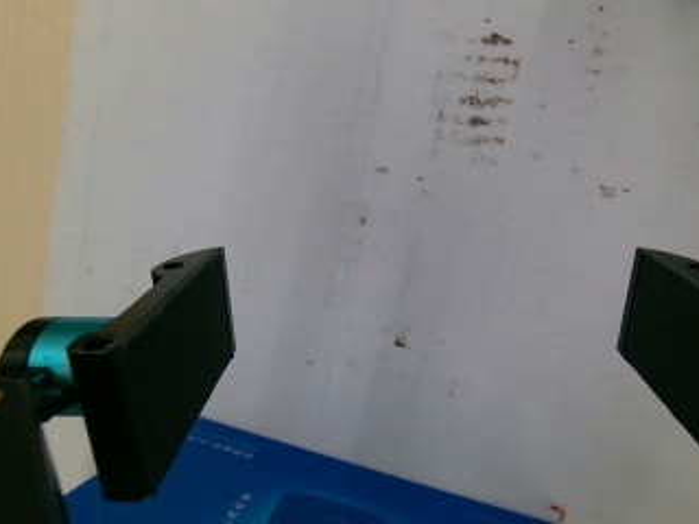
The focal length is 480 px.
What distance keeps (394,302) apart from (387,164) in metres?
0.08

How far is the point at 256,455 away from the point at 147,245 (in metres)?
0.15

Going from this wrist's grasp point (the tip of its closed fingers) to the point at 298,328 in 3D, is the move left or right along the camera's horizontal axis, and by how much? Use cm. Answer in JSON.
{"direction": "left", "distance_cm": 4.9}

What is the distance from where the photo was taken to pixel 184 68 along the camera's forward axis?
11.72 inches

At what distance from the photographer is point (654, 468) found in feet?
0.83

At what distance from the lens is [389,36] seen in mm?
267

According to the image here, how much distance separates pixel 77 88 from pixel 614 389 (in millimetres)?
376

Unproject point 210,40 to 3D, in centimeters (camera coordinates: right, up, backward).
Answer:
(-8.3, 13.4, -29.2)

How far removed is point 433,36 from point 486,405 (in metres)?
0.21

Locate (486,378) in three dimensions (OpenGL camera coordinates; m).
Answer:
(0.080, -0.068, -0.271)

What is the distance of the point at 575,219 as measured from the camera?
0.827 feet

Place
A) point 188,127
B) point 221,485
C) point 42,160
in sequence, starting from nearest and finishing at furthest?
point 221,485 < point 188,127 < point 42,160

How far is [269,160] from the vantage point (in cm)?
29.0

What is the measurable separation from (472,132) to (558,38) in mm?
66

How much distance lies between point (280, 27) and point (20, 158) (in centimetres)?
20.8

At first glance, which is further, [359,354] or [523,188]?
[359,354]

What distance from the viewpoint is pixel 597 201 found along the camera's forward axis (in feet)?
0.82

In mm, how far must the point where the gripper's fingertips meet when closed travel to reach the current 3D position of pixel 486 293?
166

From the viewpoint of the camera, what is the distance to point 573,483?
26.4 centimetres

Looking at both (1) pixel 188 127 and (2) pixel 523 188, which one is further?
(1) pixel 188 127

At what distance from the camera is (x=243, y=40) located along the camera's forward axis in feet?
0.94

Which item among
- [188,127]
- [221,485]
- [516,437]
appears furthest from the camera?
[188,127]

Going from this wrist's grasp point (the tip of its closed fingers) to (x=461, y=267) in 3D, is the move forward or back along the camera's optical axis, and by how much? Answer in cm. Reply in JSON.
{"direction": "forward", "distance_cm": 15.6}

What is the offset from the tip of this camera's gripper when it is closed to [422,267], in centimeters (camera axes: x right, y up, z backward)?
(2.5, 0.4, -16.1)

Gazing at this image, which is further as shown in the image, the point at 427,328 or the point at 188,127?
the point at 188,127

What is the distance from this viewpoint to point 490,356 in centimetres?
26.9

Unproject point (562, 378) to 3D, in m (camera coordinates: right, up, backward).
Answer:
(0.121, -0.067, -0.261)
